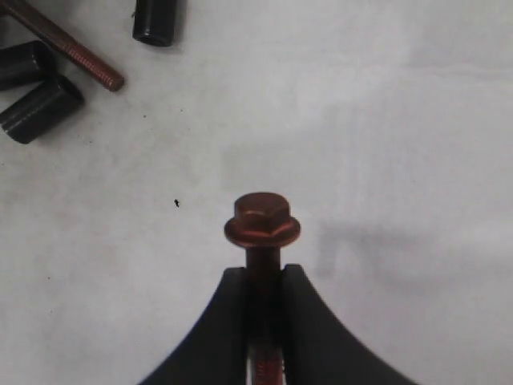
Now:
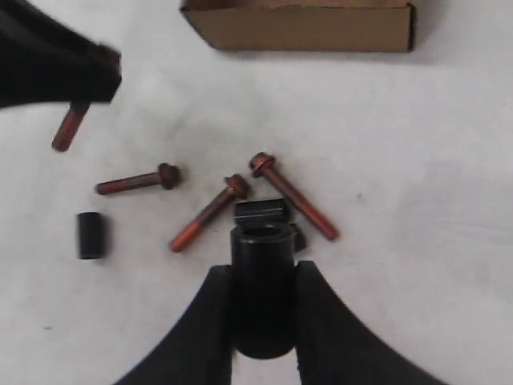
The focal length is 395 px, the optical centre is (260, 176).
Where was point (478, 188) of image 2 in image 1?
out of view
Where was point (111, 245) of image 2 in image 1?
out of view
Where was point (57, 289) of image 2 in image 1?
out of view
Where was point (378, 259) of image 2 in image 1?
[176, 105]
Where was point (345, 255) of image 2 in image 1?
[135, 107]
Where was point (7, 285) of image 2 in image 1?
out of view
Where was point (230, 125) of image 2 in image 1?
out of view
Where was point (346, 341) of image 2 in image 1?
on the gripper
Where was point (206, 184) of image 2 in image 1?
out of view
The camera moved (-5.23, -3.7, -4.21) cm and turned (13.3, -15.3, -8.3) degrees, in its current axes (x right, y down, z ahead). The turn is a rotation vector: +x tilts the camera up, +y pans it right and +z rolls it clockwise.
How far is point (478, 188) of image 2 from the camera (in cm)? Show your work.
Same point in image 1: out of view, so can't triangulate
Depth: about 20.8 cm
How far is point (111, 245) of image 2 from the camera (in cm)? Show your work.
Same point in image 1: out of view, so can't triangulate
Depth: about 26.8 cm
